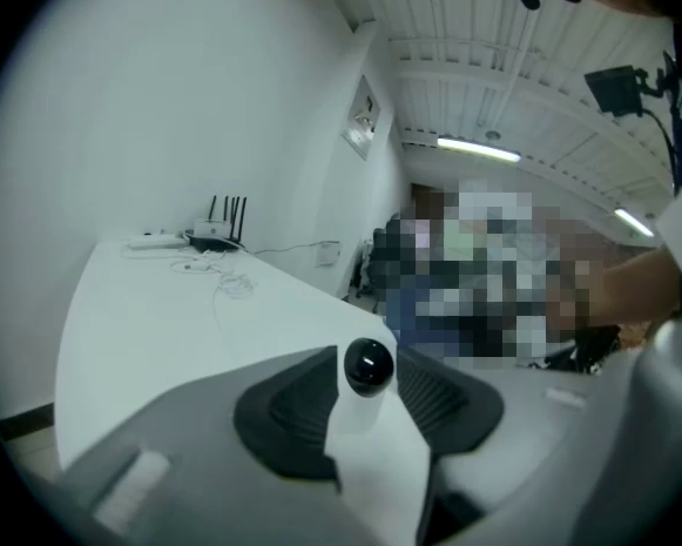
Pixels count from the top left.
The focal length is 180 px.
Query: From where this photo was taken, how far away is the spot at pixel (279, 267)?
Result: 1.07 metres or so.
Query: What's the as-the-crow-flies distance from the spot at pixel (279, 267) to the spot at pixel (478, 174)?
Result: Looks like 3.63 metres.
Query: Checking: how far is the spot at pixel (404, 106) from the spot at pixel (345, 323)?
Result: Roughly 3.01 metres in a straight line.
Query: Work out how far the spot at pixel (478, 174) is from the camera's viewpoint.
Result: That's 2.40 metres.
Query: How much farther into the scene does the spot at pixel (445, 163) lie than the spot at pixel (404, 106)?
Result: About 0.81 metres further away.
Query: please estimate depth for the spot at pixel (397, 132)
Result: 2.36 metres.
